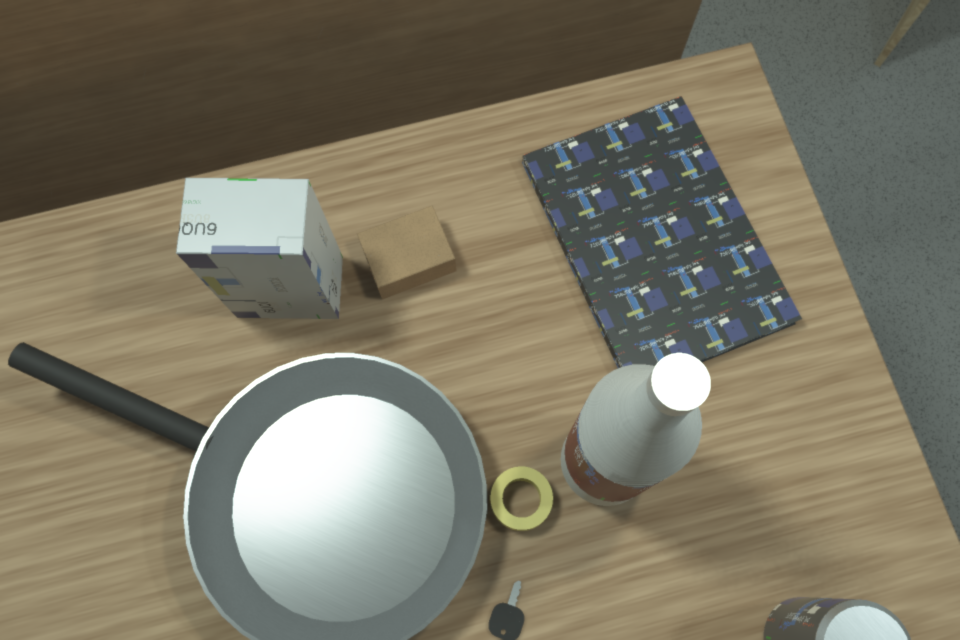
Operator: Which is farther away in this picture, the bottle located at (635, 429) or the box located at (261, 247)?
Robot: the box
Operator: Report the depth value at the book located at (658, 239).
Robot: 774 millimeters
Operator: What depth does the camera see point (900, 517) at?
Robot: 718 millimeters
Operator: Which sits in front relative to the camera, point (648, 443) or point (503, 129)?
Robot: point (648, 443)
Operator: What is the direct line distance between the bottle located at (635, 429) and point (319, 186)?
Robot: 432 millimeters
